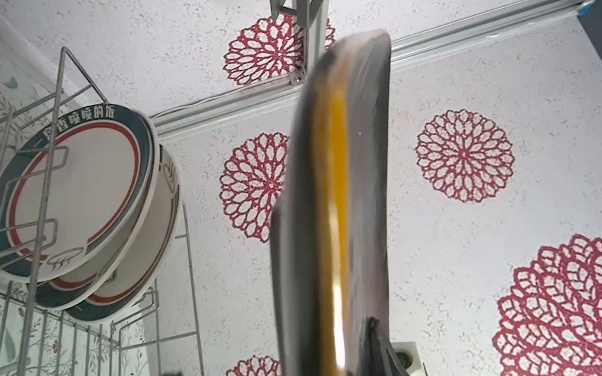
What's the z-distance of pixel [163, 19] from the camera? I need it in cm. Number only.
51.4
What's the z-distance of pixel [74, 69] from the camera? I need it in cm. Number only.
54.3
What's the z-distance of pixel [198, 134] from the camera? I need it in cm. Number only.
75.2
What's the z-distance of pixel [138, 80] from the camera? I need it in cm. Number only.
61.3
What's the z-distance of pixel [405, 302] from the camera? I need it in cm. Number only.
66.9
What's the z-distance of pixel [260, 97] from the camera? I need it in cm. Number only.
74.2
